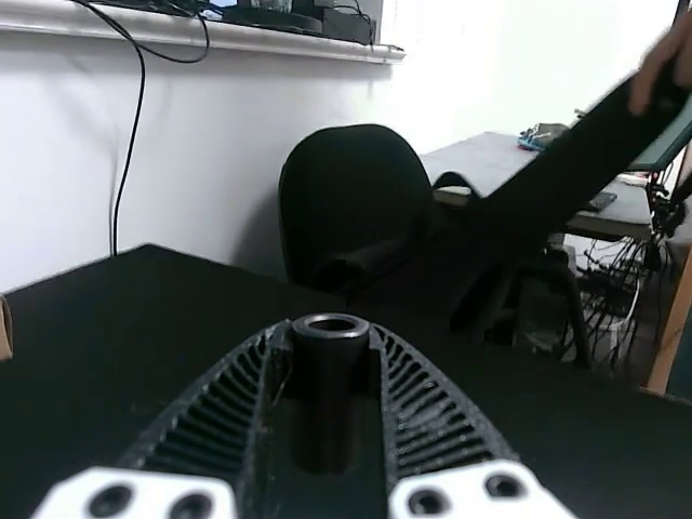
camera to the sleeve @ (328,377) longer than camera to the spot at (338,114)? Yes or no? No.
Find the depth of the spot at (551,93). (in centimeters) I'd estimate 227.1 cm.
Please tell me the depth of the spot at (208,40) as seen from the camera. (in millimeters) Maybe 638 mm.
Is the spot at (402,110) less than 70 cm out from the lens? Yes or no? No.
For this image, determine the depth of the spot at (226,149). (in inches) About 30.5 in.
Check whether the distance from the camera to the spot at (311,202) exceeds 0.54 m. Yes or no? Yes.
